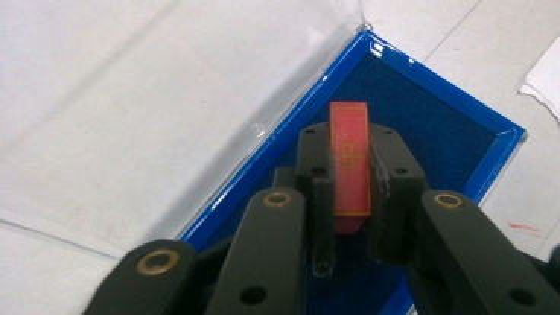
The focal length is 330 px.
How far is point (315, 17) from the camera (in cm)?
16.8
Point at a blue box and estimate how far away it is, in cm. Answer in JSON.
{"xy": [463, 130], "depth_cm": 13.7}
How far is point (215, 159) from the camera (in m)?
0.148
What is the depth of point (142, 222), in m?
0.141
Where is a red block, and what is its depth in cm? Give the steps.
Position in the image: (350, 163)
Edge pixels: (348, 102), (351, 233)
Apparent size = √((351 − 348)² + (233 − 102)²) = 131 px
True size ≈ 4.3 cm
Depth = focal length × true size ÷ apparent size = 330 × 4.3 ÷ 131 = 10.8 cm
